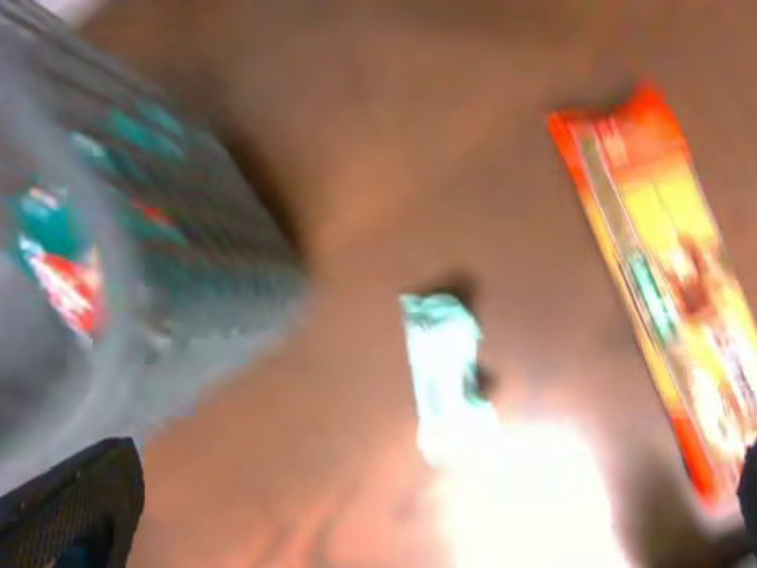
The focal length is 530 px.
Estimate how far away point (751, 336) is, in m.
0.385
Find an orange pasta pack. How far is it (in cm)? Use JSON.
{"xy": [669, 277], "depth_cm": 38.6}
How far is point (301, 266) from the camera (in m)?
0.470
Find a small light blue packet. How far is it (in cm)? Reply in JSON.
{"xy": [443, 367], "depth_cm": 40.4}
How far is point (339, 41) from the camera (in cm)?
46.5
